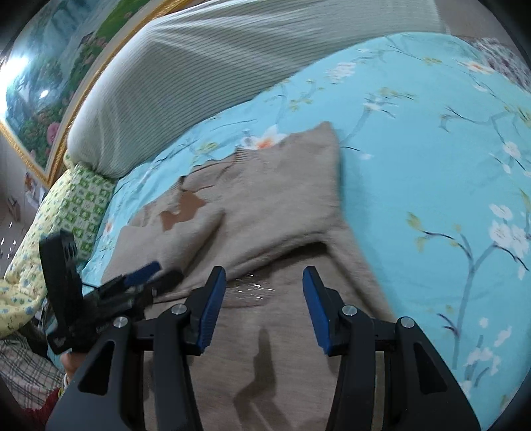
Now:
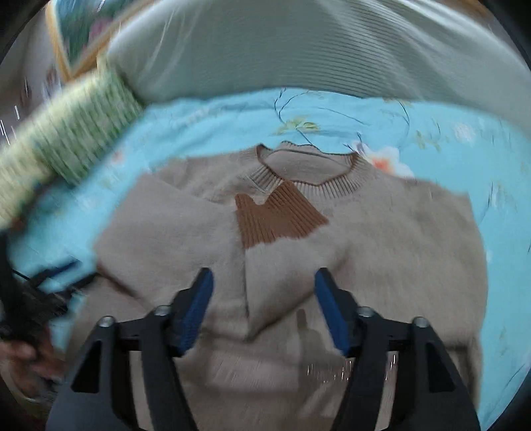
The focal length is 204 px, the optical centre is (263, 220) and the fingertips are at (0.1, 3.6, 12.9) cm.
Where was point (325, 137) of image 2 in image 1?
[222, 148]
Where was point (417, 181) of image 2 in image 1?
[286, 140]
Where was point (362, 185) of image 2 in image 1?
[243, 168]
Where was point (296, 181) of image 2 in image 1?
[200, 189]
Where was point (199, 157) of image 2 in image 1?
[151, 202]
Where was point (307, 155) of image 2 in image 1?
[206, 168]
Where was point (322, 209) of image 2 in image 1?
[213, 198]
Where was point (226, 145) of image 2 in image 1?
[165, 186]
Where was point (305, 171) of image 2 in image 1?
[205, 180]
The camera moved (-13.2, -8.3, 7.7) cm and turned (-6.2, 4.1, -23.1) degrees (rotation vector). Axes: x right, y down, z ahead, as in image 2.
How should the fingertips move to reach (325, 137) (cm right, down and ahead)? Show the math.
Match in image 1: (222, 148)
Lens distortion: too large to triangulate
Estimated depth ≈ 27.2 cm
Right of the camera ≈ 9.1 cm
Down from the camera ≈ -12.3 cm
From the fingertips = (right, down, depth) − fingertips = (9.1, -12.3, 27.2) − (0.1, 3.6, 12.9) = (9.0, -15.9, 14.3) cm
Between the fingers? no
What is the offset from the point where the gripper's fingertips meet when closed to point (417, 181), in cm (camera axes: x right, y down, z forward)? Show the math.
Match in image 1: (286, 140)
Lens distortion: too large to triangulate
Estimated depth ≈ 19.8 cm
Right of the camera ≈ 19.2 cm
Down from the camera ≈ -4.9 cm
From the fingertips = (right, down, depth) − fingertips = (19.2, -4.9, 19.8) − (0.1, 3.6, 12.9) = (19.1, -8.5, 6.9) cm
Between the fingers? no
